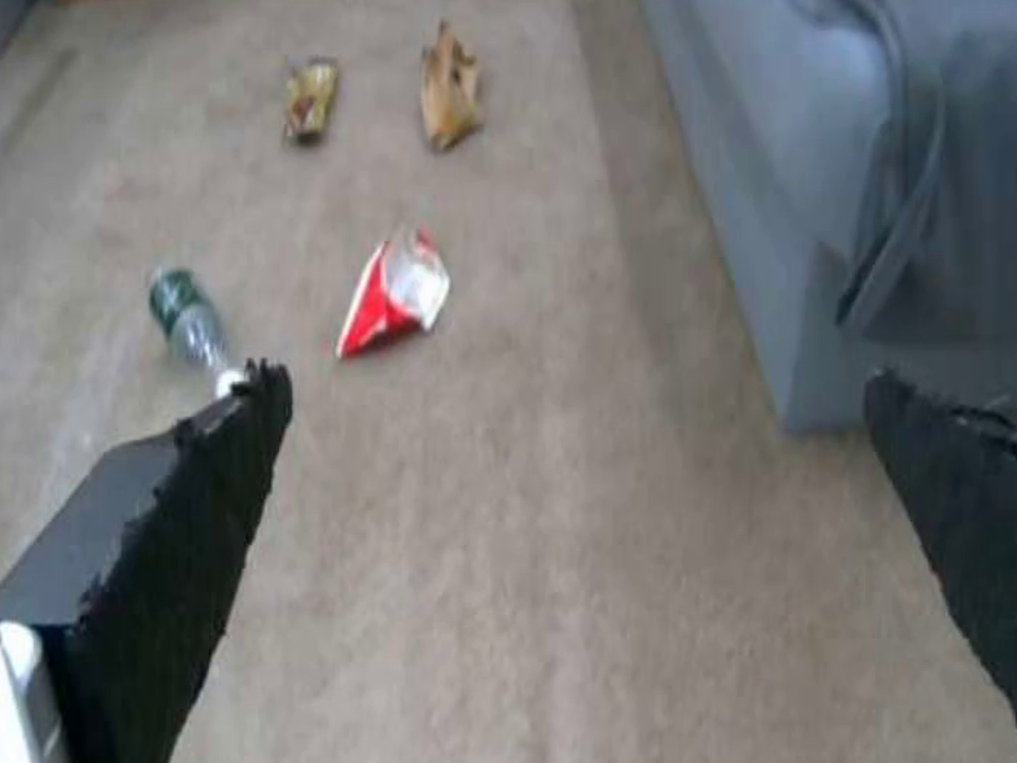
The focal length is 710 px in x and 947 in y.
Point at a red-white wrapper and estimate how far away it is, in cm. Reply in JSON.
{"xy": [405, 281], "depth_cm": 80.7}
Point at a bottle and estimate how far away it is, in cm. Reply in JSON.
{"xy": [180, 307], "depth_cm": 76.7}
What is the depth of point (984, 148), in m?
0.449
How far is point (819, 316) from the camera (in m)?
0.582
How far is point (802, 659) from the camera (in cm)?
54.6
